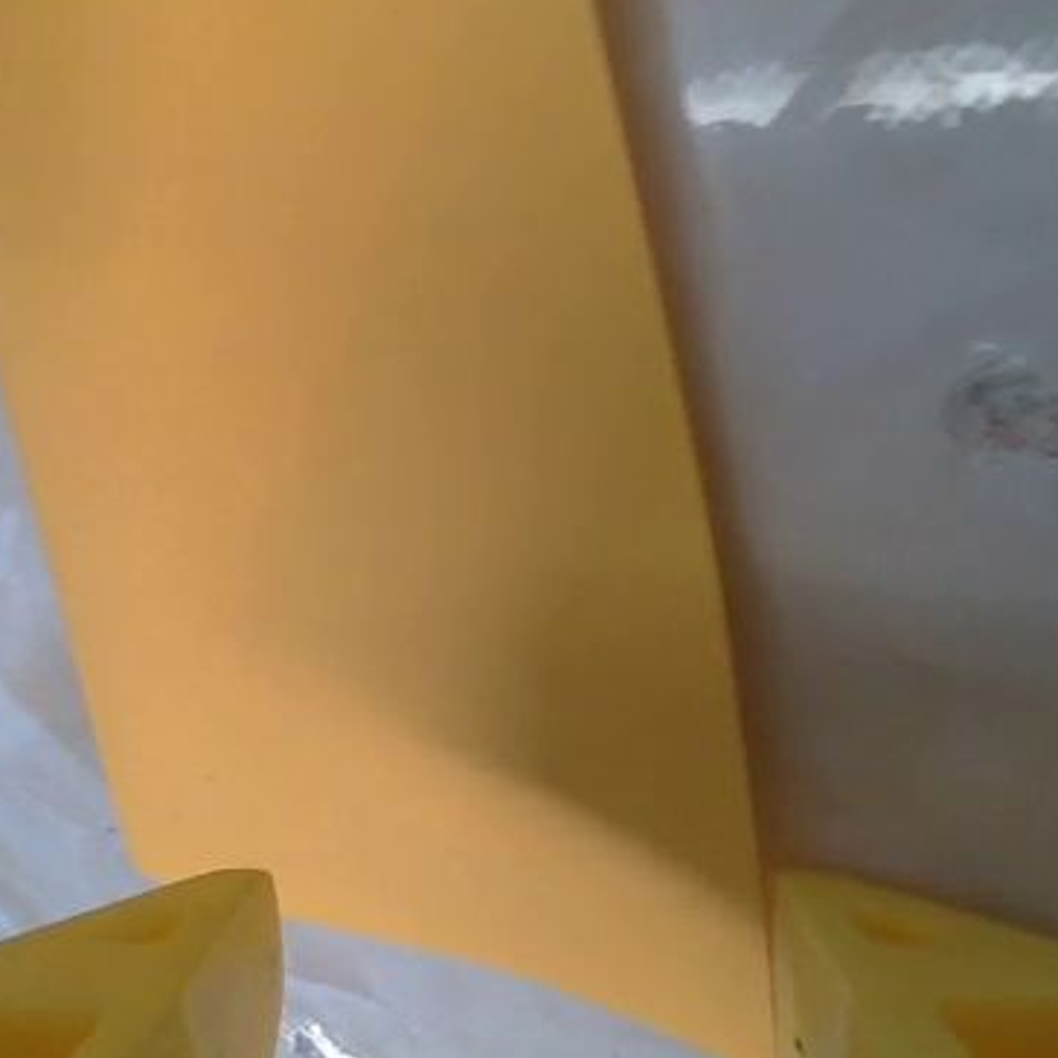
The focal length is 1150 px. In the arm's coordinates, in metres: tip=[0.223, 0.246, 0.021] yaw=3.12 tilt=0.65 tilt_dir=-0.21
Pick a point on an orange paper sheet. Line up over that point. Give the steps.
Orange paper sheet: pixel (254, 56)
Where the gripper would land: (600, 851)
Gap right in the picture ~ -0.034 m
Gap up in the picture ~ 0.067 m
Picture right, in the arm's axes = (cos(yaw), sin(yaw)) = (cos(3.12), sin(3.12)) = (-1.000, 0.022)
Picture up, in the arm's axes = (-sin(yaw), cos(yaw)) = (-0.022, -1.000)
Move = gap right * picture right + gap up * picture up = -0.034 * (-1.000, 0.022) + 0.067 * (-0.022, -1.000) = (0.033, -0.068) m
Target = tip + move = (0.223, 0.246) + (0.033, -0.068) = (0.256, 0.178) m
Length of the move = sqrt(0.033**2 + (-0.068)**2) = 0.076 m
Lined up already (within 0.02 m)? 0.076 >= 0.02, so no
